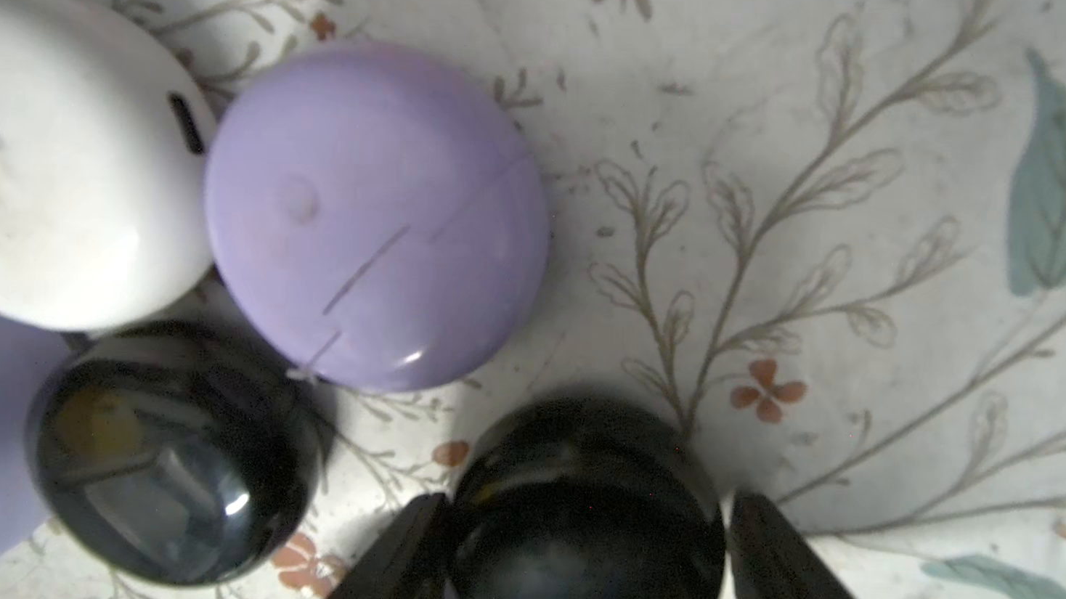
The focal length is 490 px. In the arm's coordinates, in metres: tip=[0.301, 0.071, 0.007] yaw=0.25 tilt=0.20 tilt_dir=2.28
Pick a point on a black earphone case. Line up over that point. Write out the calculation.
Black earphone case: pixel (587, 561)
Going straight down, the gripper lands at: (597, 520)
Offset right in the image ≈ 0.000 m
Offset up in the image ≈ 0.008 m, after correcting for the viewing angle (in raw pixels, the point is below the landing spot)
Image right, in the arm's axes = (cos(yaw), sin(yaw)) = (cos(0.25), sin(0.25)) = (0.969, 0.247)
Image up, in the arm's axes = (-sin(yaw), cos(yaw)) = (-0.247, 0.969)
Move = offset right · image right + offset up · image up = 0.000 · (0.969, 0.247) + 0.008 · (-0.247, 0.969) = (-0.002, 0.008) m
New position = tip + move = (0.301, 0.071) + (-0.002, 0.008) = (0.299, 0.079) m
Length of the move = √((-0.002)² + 0.008²) = 0.008 m
Lined up before the move (within 0.02 m)? 0.008 < 0.02, so yes
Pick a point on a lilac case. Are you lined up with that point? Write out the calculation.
Lilac case: pixel (379, 215)
Going straight down, the gripper lands at: (597, 520)
Offset right in the image ≈ -0.027 m
Offset up in the image ≈ 0.060 m
Image right, in the arm's axes = (cos(yaw), sin(yaw)) = (cos(0.25), sin(0.25)) = (0.969, 0.247)
Image up, in the arm's axes = (-sin(yaw), cos(yaw)) = (-0.247, 0.969)
Move = offset right · image right + offset up · image up = -0.027 · (0.969, 0.247) + 0.060 · (-0.247, 0.969) = (-0.041, 0.051) m
New position = tip + move = (0.301, 0.071) + (-0.041, 0.051) = (0.260, 0.122) m
Length of the move = √((-0.041)² + 0.051²) = 0.065 m
Lined up (within 0.02 m)? 0.065 ≥ 0.02, so no
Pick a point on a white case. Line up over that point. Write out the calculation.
White case: pixel (45, 154)
Going straight down, the gripper lands at: (597, 520)
Offset right in the image ≈ -0.075 m
Offset up in the image ≈ 0.067 m
Image right, in the arm's axes = (cos(yaw), sin(yaw)) = (cos(0.25), sin(0.25)) = (0.969, 0.247)
Image up, in the arm's axes = (-sin(yaw), cos(yaw)) = (-0.247, 0.969)
Move = offset right · image right + offset up · image up = -0.075 · (0.969, 0.247) + 0.067 · (-0.247, 0.969) = (-0.089, 0.046) m
New position = tip + move = (0.301, 0.071) + (-0.089, 0.046) = (0.212, 0.117) m
Length of the move = √((-0.089)² + 0.046²) = 0.100 m
Lined up before the move (within 0.02 m)? 0.100 ≥ 0.02, so no
